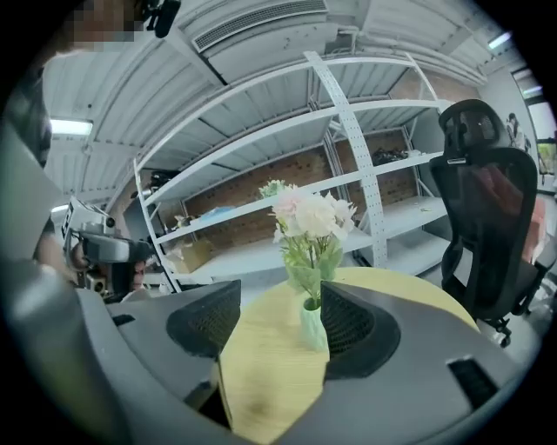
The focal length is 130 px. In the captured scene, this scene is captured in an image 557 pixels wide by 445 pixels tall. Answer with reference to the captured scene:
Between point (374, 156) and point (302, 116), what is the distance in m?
0.681

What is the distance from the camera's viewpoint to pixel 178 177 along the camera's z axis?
2.837ft

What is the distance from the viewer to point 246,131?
1250 millimetres

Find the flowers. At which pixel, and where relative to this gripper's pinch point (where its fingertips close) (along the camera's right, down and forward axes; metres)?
[312,213], offset (0.043, -0.060, 0.031)

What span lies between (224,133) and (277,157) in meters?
0.622

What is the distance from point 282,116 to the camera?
1.158 metres

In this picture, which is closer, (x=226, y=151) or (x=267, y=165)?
(x=226, y=151)

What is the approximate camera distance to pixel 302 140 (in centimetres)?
98.3

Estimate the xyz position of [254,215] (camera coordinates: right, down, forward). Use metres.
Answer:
(-0.291, -0.059, 1.526)

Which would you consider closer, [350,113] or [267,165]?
[350,113]

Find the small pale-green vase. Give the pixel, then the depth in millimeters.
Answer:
[312, 324], 164 millimeters

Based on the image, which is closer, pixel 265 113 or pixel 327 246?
pixel 327 246

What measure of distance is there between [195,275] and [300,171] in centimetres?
145.2

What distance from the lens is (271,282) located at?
1.355 meters

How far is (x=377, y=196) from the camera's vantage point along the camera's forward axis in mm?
682

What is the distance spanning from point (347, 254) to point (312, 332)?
143.7 centimetres

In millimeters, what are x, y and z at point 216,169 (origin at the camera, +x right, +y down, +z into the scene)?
(-529, -429, 1002)

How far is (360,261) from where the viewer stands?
1.226m

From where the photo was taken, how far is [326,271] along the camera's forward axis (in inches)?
5.98
